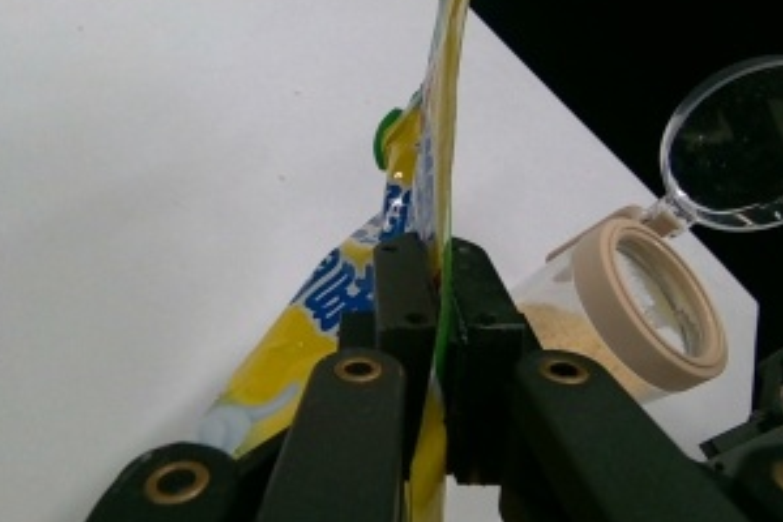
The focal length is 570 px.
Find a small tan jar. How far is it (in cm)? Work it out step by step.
Position in the image: (614, 306)
Opposite edges: (575, 241), (670, 391)
Span in the image = √((670 − 575)² + (391 − 241)²) = 178 px
True span ≈ 7.3 cm
Depth = focal length × true span ÷ span in the image = 570 × 7.3 ÷ 178 = 23.4 cm
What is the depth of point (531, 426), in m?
0.069
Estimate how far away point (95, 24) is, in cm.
27.7
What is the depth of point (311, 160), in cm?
31.0
